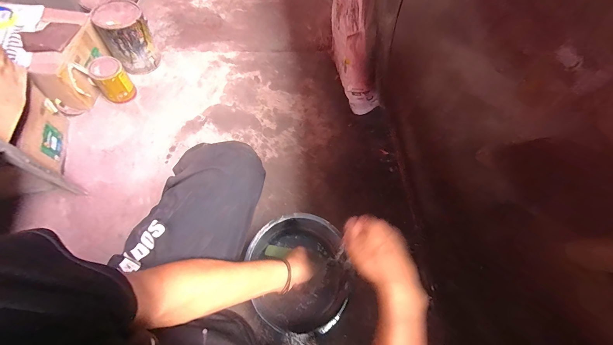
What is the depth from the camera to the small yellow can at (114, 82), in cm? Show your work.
Edges: (96, 58), (128, 101)
Physical size across the line of sight: about 19.8 cm
Apparent size = sqrt((128 - 96)^2 + (101 - 58)^2) = 54 px
Focal length: about 270 px
Depth = focal length * physical size / apparent size = 270 * 19.8 / 54 = 99.0 cm
